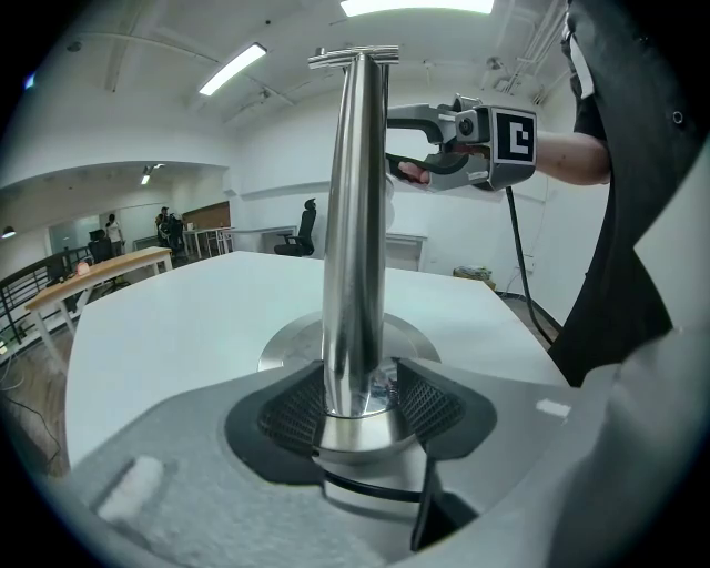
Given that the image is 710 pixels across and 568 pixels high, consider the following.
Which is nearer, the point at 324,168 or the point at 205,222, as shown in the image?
the point at 324,168

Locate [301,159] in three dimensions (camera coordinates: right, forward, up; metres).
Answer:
(-0.919, 2.322, 1.954)

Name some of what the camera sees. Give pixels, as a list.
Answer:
- upright pole (356, 221)

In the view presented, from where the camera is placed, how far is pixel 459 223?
6.608 ft

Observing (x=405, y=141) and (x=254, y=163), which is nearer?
(x=405, y=141)

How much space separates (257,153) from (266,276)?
143.77 inches

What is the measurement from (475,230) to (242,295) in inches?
101.60

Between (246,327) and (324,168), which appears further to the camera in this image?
(324,168)

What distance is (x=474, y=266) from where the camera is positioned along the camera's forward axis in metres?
2.102

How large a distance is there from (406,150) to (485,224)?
57.05 inches

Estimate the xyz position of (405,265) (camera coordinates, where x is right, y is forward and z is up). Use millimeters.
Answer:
(723, 2458, 193)

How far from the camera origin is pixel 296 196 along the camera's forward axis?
268.2 centimetres

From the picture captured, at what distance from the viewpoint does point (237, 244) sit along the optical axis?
11.408ft

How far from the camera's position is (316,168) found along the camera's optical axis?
230.6 cm

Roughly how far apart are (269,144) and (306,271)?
348.5 cm

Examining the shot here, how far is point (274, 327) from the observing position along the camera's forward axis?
0.660ft

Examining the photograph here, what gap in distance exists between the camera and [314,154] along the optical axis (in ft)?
7.331

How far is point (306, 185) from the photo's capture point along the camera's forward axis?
254.6 cm
